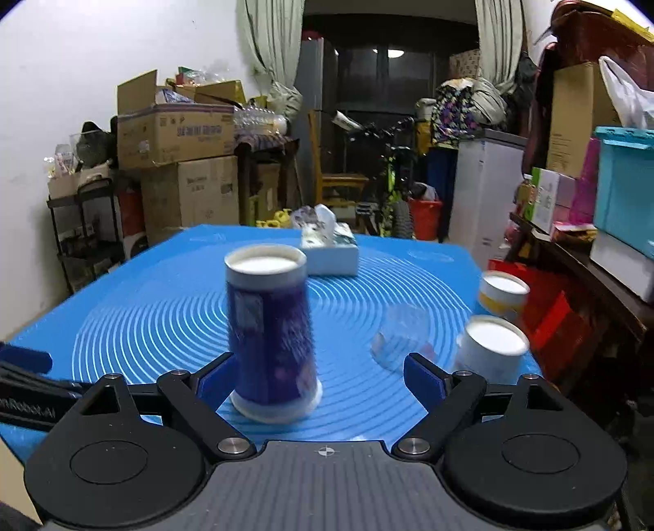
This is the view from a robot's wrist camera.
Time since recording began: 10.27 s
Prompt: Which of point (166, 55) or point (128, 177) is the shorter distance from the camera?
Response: point (128, 177)

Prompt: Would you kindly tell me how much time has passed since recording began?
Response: 10.27 s

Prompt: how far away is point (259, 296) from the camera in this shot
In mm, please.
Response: 180 mm

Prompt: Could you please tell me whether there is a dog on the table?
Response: No, there is no dog on the table.

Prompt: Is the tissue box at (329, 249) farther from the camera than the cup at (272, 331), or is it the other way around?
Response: the tissue box

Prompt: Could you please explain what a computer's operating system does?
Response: It manages the computer's hardware and lets other programs run.

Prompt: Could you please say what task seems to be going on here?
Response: The gripper seems to be approaching the containers on the table, perhaps to pick one up.

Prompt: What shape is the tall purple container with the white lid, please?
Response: It is roughly cylindrical.

